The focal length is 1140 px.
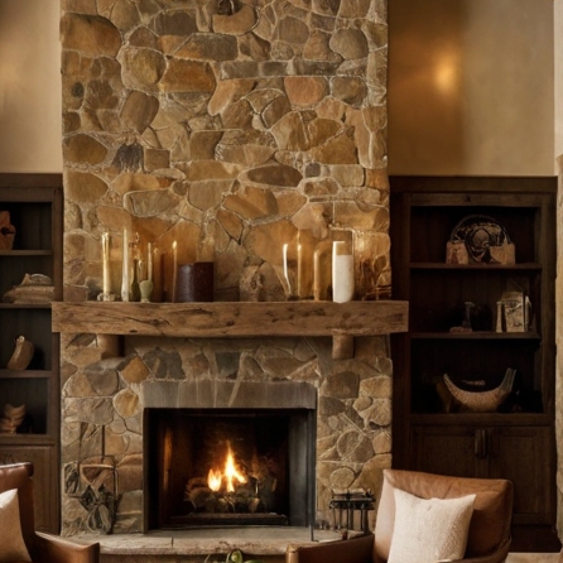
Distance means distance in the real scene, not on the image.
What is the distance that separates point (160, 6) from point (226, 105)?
31.0 inches

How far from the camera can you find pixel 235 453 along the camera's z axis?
25.1ft

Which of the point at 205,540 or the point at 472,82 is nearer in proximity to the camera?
the point at 205,540

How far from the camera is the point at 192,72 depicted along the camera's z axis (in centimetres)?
751

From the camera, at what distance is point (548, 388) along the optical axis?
8011mm

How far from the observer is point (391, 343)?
780 cm

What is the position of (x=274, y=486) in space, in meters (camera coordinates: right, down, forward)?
(-0.05, 1.37, 7.65)

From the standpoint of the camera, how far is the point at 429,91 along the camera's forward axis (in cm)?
803

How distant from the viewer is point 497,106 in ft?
26.4

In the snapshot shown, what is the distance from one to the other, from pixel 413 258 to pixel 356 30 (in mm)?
1700

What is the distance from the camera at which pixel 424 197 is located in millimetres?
8052

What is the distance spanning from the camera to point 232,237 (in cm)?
754

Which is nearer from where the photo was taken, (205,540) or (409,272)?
(205,540)

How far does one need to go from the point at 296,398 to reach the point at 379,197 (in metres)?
1.44

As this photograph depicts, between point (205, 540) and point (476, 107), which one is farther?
point (476, 107)

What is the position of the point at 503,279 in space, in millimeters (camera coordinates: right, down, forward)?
(1606, -16, 8336)

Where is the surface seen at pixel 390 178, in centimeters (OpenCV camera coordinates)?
(76, -72, 799)

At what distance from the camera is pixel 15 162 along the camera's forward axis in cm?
784

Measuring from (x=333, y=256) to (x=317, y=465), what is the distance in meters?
1.36

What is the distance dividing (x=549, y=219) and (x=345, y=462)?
2.27m

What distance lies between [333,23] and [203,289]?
199cm
